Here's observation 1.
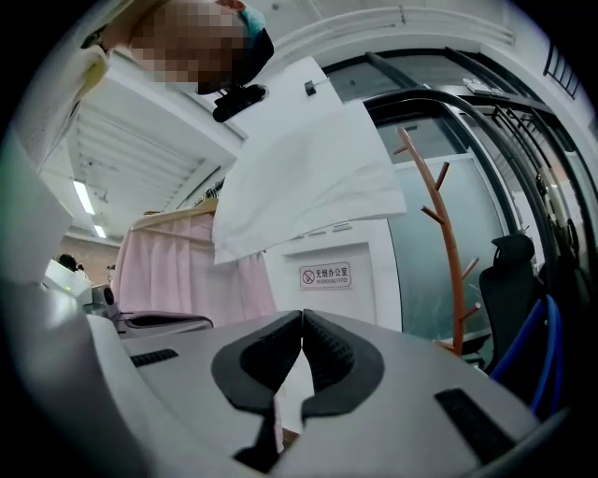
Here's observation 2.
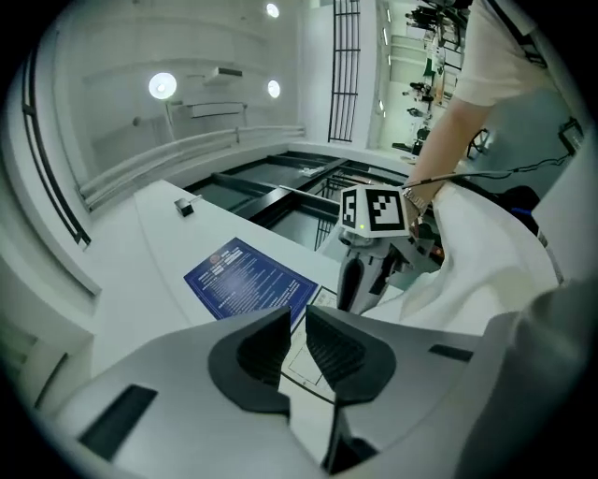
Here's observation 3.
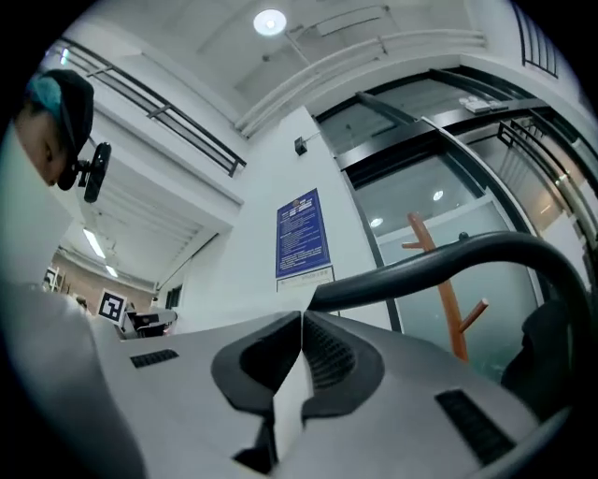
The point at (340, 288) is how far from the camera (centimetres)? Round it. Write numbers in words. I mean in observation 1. fifty-nine centimetres
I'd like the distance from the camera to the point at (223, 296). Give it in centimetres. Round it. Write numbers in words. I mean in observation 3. ninety-four centimetres
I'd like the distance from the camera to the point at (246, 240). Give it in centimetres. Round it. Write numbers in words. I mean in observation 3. one hundred three centimetres
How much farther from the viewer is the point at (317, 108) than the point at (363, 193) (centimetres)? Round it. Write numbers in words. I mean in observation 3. ninety-five centimetres
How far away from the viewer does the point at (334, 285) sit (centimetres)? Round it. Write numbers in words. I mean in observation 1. sixty centimetres
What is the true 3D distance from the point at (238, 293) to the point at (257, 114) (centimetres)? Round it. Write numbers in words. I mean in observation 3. three hundred twenty-one centimetres
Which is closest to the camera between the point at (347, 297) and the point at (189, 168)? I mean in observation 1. the point at (347, 297)
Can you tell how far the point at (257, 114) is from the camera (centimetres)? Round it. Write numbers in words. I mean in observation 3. two hundred twenty-two centimetres
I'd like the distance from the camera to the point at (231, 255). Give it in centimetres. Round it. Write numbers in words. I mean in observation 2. fifty-eight centimetres
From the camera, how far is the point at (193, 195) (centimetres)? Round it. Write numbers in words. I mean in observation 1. one hundred seventy-three centimetres
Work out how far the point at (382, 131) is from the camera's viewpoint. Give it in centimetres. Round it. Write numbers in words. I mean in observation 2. four hundred twenty-four centimetres
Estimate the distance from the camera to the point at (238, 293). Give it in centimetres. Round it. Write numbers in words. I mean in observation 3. eighty-four centimetres
